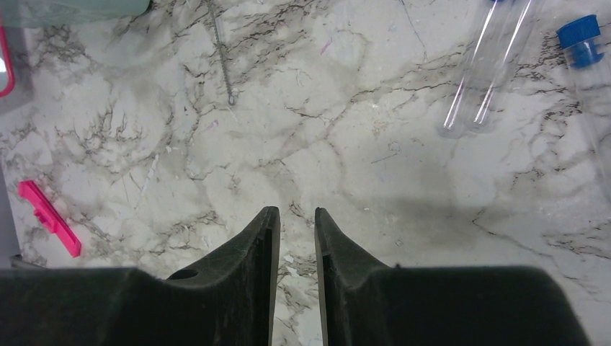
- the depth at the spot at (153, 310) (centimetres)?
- approximately 3.8 centimetres
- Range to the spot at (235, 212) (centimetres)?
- approximately 26.2 centimetres
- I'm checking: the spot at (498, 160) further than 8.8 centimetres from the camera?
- yes
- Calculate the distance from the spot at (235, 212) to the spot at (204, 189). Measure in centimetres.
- approximately 4.0 centimetres
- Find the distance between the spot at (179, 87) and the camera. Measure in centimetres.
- approximately 27.3 centimetres
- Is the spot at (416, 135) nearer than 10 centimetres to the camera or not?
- no
